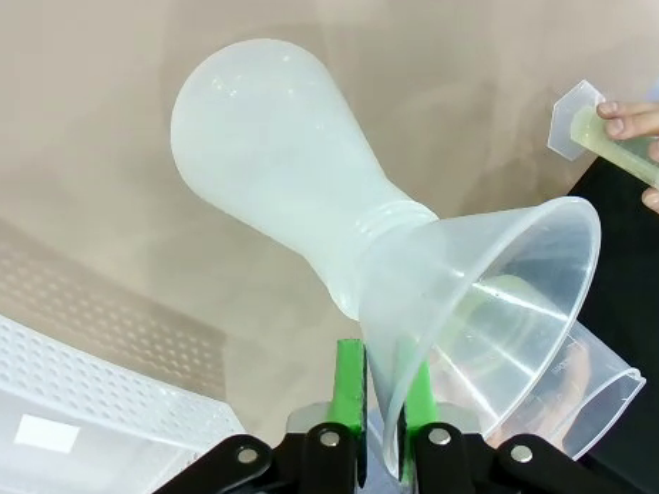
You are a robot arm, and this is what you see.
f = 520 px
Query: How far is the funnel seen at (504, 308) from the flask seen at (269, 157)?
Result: 11.3 cm.
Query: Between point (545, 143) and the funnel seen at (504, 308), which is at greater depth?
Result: Point (545, 143).
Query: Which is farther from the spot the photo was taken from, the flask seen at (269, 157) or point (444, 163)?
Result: Point (444, 163).
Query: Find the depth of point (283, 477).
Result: 10.1 cm.
